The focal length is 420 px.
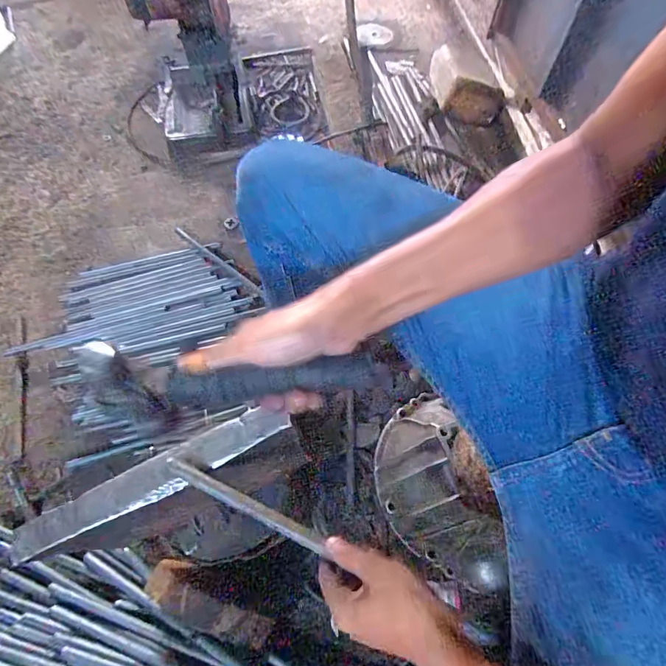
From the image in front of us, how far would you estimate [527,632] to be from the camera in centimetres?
29.1

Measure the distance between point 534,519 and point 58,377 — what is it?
0.862 meters

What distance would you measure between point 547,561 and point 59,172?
4.826 feet

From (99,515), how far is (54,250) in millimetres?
877

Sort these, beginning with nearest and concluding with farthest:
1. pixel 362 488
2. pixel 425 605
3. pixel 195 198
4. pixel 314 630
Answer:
pixel 425 605, pixel 314 630, pixel 362 488, pixel 195 198

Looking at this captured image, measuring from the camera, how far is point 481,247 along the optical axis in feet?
1.056

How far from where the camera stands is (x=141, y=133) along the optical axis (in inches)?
48.91

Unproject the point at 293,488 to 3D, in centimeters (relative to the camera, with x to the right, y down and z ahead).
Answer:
(-7.0, 27.6, 74.1)

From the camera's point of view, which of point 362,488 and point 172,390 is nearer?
point 172,390

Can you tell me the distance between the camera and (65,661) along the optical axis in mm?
576

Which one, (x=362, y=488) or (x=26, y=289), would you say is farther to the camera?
(x=26, y=289)

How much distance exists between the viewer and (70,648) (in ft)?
1.913

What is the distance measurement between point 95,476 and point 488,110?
1.352 metres

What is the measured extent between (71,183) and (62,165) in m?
0.088

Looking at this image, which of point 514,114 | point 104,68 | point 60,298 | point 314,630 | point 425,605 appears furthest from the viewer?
point 104,68

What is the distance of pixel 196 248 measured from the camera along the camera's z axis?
104.4 centimetres

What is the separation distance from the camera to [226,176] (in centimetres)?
117.6

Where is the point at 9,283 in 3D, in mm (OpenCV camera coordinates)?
(-790, -122, 1023)

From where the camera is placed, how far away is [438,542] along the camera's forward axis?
650 millimetres

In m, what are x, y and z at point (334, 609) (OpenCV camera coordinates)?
(0.002, 0.226, 0.342)

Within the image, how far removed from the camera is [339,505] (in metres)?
0.736

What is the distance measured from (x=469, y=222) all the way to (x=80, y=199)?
1.214 metres

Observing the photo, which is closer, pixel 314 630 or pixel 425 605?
pixel 425 605
